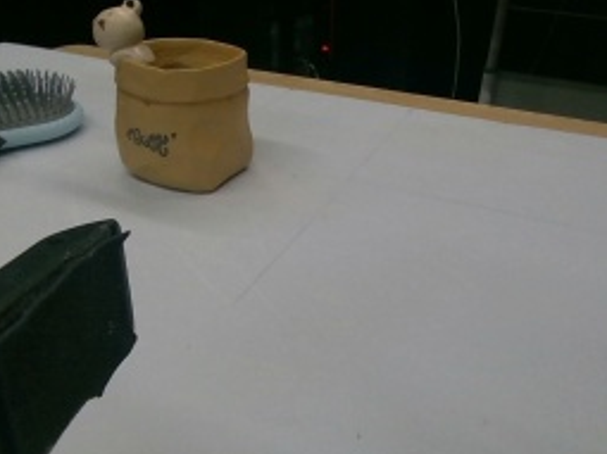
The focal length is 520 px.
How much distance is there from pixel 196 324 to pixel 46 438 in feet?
0.505

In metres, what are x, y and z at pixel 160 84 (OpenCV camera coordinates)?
(-0.077, -0.078, 0.286)

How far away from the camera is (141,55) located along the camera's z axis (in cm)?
29.9

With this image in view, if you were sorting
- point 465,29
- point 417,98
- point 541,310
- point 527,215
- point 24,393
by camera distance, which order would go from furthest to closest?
point 465,29
point 417,98
point 527,215
point 541,310
point 24,393

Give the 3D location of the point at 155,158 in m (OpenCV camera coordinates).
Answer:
(-0.087, -0.041, 0.313)

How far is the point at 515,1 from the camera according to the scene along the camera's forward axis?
4.937ft

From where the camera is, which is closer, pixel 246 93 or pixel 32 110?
pixel 246 93

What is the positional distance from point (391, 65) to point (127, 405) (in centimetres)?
171.2

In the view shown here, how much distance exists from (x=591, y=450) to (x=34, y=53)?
66.2cm

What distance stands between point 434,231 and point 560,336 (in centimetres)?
9.0

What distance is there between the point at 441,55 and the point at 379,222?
154.9cm

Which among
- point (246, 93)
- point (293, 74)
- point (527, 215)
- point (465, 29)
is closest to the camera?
point (527, 215)

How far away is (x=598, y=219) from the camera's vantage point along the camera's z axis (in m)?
0.285

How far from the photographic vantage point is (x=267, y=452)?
17.1cm

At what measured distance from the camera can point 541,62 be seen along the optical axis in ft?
5.124

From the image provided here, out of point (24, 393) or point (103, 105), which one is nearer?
point (24, 393)

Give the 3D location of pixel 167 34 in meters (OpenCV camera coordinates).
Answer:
(-0.394, -0.564, 1.534)

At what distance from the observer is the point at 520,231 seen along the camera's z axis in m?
0.278

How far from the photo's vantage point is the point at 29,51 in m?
0.619

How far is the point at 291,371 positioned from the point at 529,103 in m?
1.661

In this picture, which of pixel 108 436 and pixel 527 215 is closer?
pixel 108 436

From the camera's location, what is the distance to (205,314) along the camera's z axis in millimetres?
229

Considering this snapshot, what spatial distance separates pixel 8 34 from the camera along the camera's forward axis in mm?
1383
